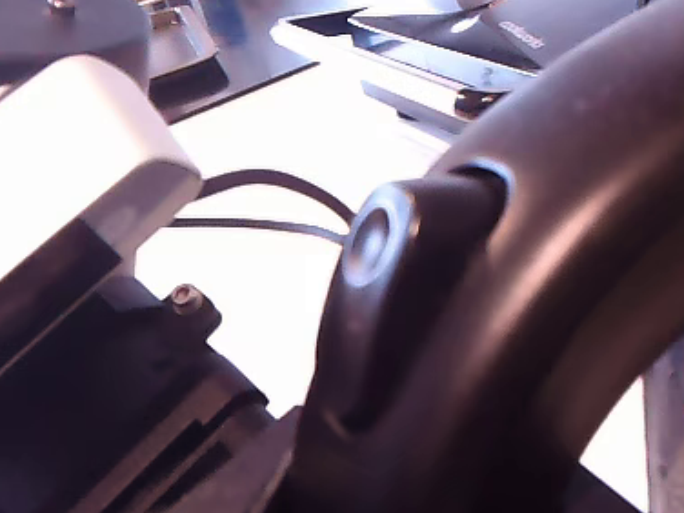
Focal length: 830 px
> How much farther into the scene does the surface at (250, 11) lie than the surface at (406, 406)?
988 mm
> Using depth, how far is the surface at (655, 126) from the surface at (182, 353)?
125 mm
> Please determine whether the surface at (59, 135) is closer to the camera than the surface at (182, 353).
yes
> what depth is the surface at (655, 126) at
78 mm
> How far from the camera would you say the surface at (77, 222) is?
124 mm
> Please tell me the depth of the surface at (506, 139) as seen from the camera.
85 mm
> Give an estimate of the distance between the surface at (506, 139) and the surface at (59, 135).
72 mm
